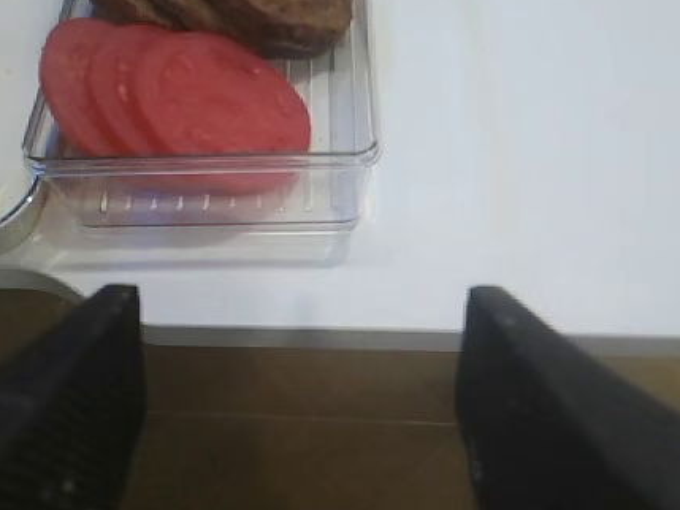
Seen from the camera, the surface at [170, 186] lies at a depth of 30.6 cm.
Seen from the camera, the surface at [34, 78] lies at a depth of 36.4 cm.
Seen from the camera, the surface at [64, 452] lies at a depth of 9.0 cm.
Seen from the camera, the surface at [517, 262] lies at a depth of 31.7 cm.
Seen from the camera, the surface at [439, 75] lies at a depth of 36.7 cm.
